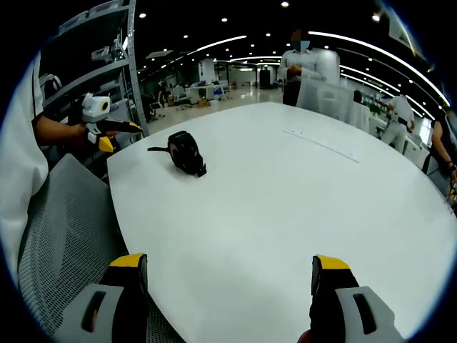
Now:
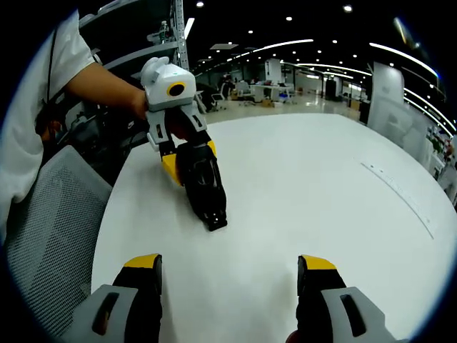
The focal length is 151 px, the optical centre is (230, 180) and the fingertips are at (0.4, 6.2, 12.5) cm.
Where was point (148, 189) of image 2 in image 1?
[140, 182]
